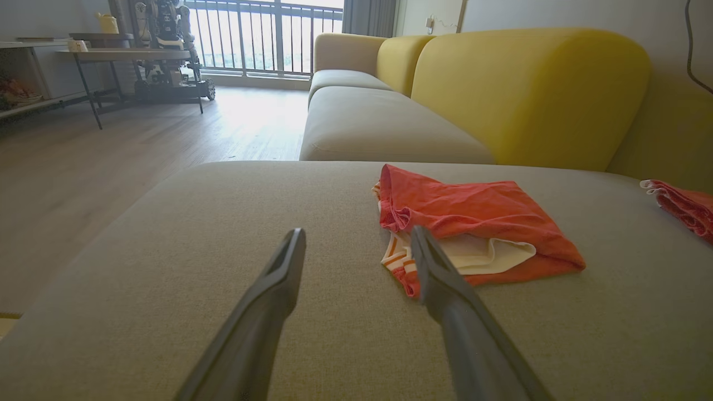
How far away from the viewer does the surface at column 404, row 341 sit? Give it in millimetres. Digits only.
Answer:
222
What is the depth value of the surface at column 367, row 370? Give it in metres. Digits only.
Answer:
0.20
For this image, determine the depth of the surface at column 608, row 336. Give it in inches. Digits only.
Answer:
9
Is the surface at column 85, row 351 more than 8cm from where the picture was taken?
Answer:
Yes.
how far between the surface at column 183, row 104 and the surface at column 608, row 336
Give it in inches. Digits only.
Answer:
118
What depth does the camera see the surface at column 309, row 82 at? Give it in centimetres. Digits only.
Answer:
349
